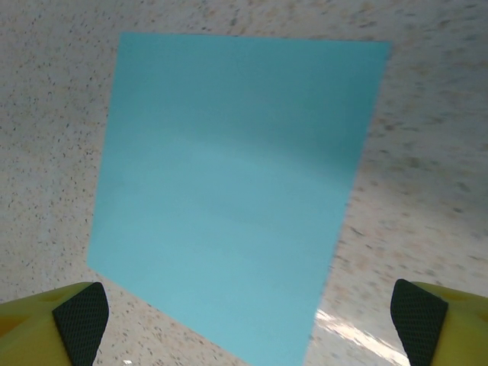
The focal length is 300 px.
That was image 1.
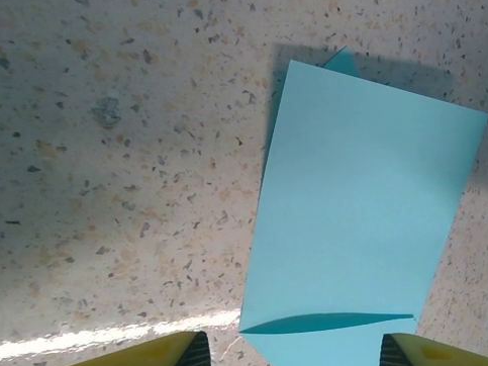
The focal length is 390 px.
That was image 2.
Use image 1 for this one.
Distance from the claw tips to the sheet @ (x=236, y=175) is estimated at 10.2 cm.
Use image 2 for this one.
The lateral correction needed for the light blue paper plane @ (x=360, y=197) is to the right.
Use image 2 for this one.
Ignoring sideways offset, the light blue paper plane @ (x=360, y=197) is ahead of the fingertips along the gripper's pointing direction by 8.4 cm.
